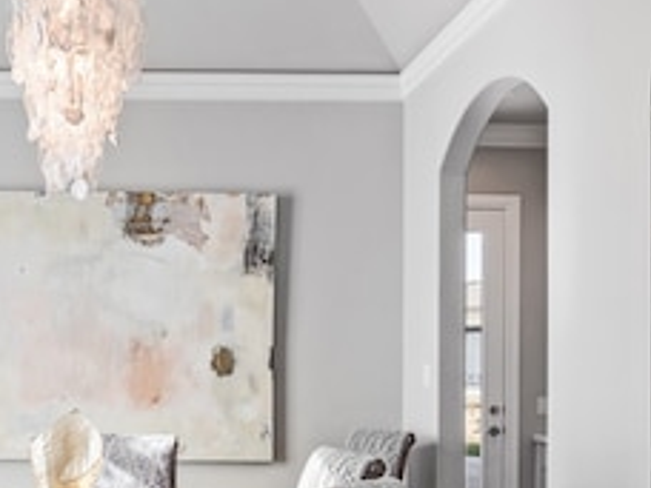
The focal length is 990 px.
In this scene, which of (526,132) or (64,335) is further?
(526,132)

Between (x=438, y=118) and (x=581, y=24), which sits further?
(x=438, y=118)

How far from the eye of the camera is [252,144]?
214 inches

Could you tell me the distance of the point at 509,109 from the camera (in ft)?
21.2

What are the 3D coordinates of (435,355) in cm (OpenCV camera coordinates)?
(52, 56, 506)

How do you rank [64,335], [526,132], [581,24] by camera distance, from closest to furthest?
[581,24]
[64,335]
[526,132]

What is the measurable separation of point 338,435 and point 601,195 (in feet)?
7.24

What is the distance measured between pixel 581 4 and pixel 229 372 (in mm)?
2388

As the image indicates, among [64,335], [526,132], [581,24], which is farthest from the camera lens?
[526,132]

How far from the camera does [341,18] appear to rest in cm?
537

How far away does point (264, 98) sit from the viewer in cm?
548

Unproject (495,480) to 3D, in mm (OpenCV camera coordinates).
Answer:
(1059, 1527, 6553)

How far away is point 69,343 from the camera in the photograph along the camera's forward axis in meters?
4.97

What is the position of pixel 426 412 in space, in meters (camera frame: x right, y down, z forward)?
(0.49, 0.85, 5.12)

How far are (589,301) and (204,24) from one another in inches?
101

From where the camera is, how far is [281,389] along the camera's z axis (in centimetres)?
527

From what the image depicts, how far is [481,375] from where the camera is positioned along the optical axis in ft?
21.9

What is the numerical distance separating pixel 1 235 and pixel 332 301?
1794mm

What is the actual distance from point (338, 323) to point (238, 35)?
159 centimetres

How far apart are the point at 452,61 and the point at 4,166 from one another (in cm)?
228

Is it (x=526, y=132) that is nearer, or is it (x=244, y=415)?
(x=244, y=415)

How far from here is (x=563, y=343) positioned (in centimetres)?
380

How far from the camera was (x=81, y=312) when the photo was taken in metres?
5.02
